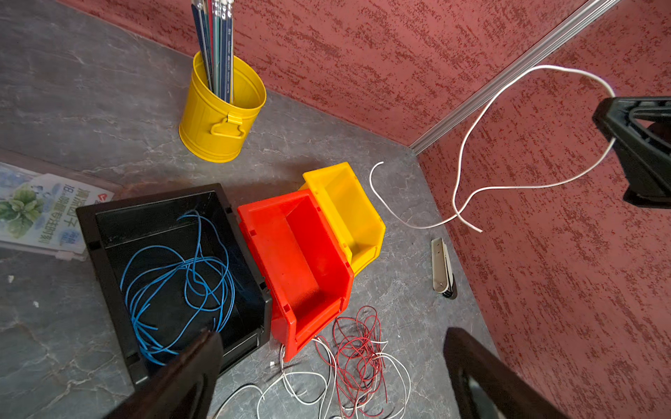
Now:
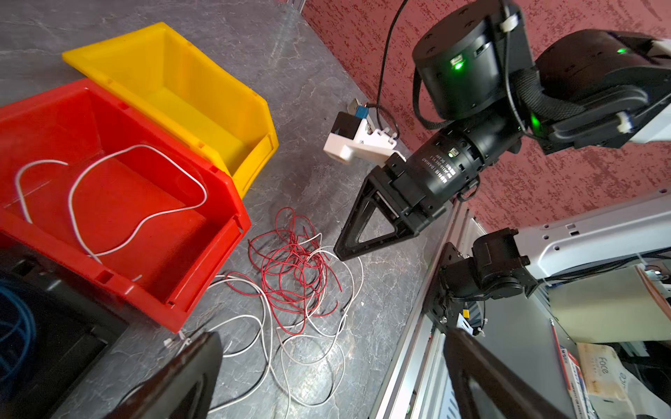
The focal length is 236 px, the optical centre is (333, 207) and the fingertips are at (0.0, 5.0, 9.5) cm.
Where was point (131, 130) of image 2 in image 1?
[314, 222]
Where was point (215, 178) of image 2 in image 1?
[345, 269]
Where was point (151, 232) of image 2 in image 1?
[287, 283]
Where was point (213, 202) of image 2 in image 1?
[330, 280]
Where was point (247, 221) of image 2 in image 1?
[346, 305]
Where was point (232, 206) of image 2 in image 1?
[344, 291]
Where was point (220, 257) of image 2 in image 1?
[325, 321]
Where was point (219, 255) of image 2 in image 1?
[324, 320]
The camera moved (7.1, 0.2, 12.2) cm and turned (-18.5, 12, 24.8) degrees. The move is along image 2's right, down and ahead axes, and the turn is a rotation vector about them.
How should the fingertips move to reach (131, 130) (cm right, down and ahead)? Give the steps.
Match in image 1: (314, 222)
Lens distortion: small
Without the rotation = (314, 222) rotated by (18.5, -12, -24.8) degrees = (254, 164)
Disparity in x = 254 − 131 = 123 px
Pixels from centre = 254 − 333 = -79 px
Depth = (focal length × move right − pixels from centre × move ahead) / disparity = (236 × 7.1 − (-79) × 12.2) / 123 = (1675.6 − (-963.8)) / 123 = 2639.4 / 123 = 21.5 cm
Right of the camera ≈ -18.4 cm
Down from the camera ≈ -6.6 cm
From the fingertips = (right, down, depth) − fingertips = (-18.4, -6.6, 21.5) − (0.0, 5.0, 9.5) = (-18.4, -11.6, 12.0) cm
Between the fingers? no
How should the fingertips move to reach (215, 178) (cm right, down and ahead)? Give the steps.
Match in image 1: (345, 269)
Lens distortion: small
Without the rotation = (345, 269) rotated by (18.5, -12, -24.8) degrees = (305, 194)
Disparity in x = 305 − 215 = 90 px
Pixels from centre = 305 − 333 = -28 px
Depth = (focal length × move right − pixels from centre × move ahead) / disparity = (236 × 7.1 − (-28) × 12.2) / 90 = (1675.6 − (-341.6)) / 90 = 2017.2 / 90 = 22.4 cm
Right of the camera ≈ -11.2 cm
Down from the camera ≈ -2.6 cm
From the fingertips = (right, down, depth) − fingertips = (-11.2, -2.6, 22.4) − (0.0, 5.0, 9.5) = (-11.2, -7.6, 12.9) cm
Between the fingers? no
